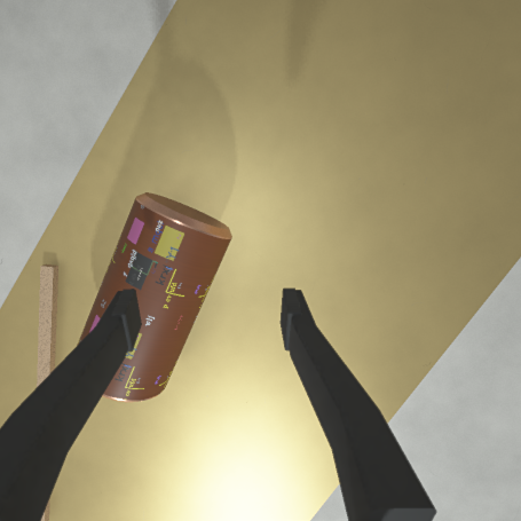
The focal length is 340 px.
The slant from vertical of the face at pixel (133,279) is 76°.
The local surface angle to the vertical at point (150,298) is 80°.
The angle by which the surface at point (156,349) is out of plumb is 53°.
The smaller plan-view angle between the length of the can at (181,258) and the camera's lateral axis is 66°.
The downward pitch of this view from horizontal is 80°.
